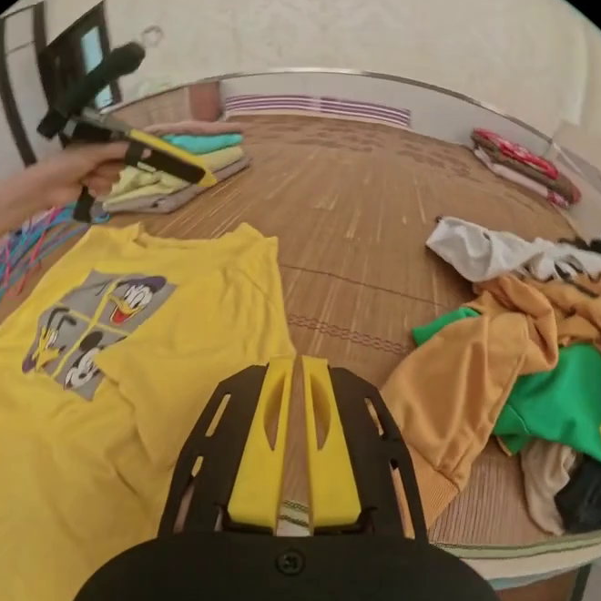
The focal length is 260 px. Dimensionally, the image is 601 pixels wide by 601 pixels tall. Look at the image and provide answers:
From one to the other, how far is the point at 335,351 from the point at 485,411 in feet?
0.56

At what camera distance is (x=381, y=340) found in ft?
0.98

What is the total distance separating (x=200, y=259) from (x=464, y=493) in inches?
18.03

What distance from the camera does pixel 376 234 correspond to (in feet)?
1.57

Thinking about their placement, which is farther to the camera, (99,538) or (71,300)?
(71,300)

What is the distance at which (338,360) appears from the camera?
0.27 metres

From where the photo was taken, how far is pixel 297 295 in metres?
0.34

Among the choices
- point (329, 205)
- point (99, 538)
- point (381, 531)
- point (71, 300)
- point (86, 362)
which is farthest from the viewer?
point (329, 205)

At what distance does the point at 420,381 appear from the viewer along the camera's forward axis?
0.22 m

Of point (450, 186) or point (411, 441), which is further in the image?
point (450, 186)

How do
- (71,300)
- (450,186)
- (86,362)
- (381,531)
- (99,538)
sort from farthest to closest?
(450,186) → (71,300) → (86,362) → (99,538) → (381,531)

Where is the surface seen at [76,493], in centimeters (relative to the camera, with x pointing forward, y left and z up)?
(13.2, 21.1, -16.4)

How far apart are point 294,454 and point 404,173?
0.91 meters

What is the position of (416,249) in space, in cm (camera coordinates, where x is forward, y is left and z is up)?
(45.5, -21.3, 10.2)

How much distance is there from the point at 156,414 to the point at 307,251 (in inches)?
12.73

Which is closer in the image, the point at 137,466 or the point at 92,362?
the point at 137,466

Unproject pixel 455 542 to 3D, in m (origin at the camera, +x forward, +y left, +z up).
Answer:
(0.144, -0.157, -0.215)

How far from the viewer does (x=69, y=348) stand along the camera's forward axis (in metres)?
0.25

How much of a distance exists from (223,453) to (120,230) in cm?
56.4

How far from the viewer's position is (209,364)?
24.6cm

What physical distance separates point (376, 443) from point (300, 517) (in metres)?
0.16

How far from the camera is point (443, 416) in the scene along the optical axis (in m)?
0.19

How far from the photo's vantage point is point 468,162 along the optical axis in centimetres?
120.4
